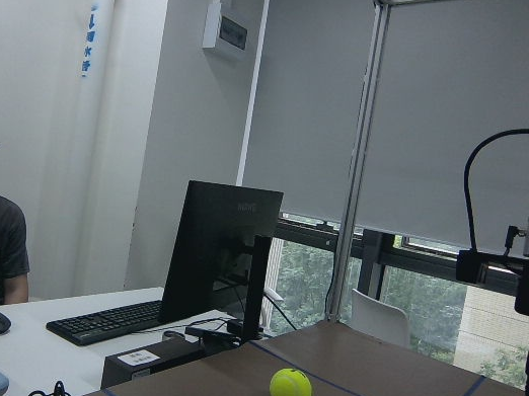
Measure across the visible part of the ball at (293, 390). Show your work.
True size ≈ 6.8 cm
Edge pixels: (270, 390), (311, 390)
Size in pixels = 311 − 270 = 41 px
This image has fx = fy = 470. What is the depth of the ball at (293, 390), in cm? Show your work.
Distance from the camera = focal length × true size ÷ size in pixels = 470 × 6.8 ÷ 41 = 78.0 cm
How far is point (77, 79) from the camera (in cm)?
256.3
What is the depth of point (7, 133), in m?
2.333
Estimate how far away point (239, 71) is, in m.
2.837
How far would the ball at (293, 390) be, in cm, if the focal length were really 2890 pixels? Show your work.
Distance from the camera = focal length × true size ÷ size in pixels = 2890 × 6.8 ÷ 41 = 479.3 cm
